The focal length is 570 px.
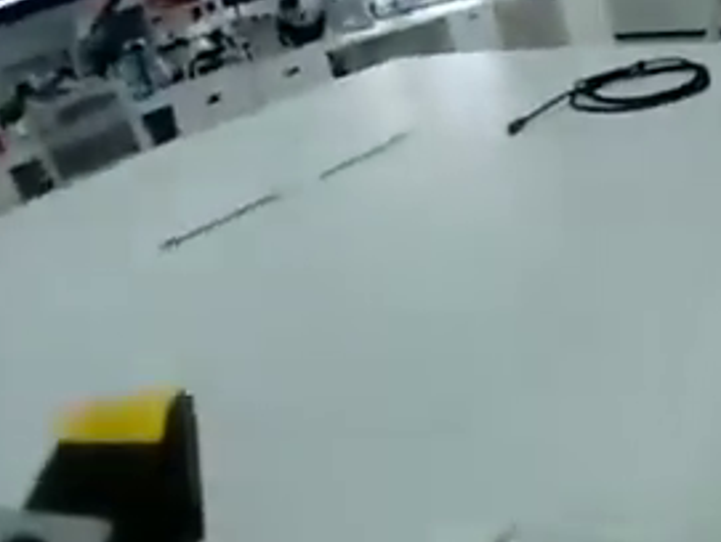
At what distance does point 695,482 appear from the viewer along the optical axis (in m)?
0.152

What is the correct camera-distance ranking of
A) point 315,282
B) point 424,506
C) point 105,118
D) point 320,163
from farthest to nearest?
point 105,118 → point 320,163 → point 315,282 → point 424,506

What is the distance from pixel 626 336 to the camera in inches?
8.97

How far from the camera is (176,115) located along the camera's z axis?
92.85 inches

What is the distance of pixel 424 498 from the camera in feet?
0.631

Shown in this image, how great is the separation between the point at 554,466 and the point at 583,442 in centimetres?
1.5

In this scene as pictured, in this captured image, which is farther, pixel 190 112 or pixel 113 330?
pixel 190 112

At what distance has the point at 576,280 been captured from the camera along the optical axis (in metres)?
0.279

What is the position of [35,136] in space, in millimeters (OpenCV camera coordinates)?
(-1304, -426, 1898)

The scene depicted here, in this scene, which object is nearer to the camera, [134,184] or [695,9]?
[134,184]

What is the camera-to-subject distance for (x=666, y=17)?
4.273 metres

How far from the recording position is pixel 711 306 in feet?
0.718

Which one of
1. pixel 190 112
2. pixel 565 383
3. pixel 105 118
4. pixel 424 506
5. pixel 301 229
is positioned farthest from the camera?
pixel 190 112

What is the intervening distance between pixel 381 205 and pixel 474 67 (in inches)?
23.19

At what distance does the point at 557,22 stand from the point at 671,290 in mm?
4377

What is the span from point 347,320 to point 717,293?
0.640 ft

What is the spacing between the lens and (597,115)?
1.660 ft

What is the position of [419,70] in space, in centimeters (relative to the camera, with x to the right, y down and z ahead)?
(11.2, -39.9, 106.3)

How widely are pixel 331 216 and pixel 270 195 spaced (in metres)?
0.124

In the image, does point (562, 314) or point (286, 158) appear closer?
point (562, 314)

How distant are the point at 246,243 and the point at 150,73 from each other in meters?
6.040

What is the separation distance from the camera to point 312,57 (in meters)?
2.651

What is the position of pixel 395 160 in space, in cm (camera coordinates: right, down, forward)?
(3.4, -11.0, 55.2)
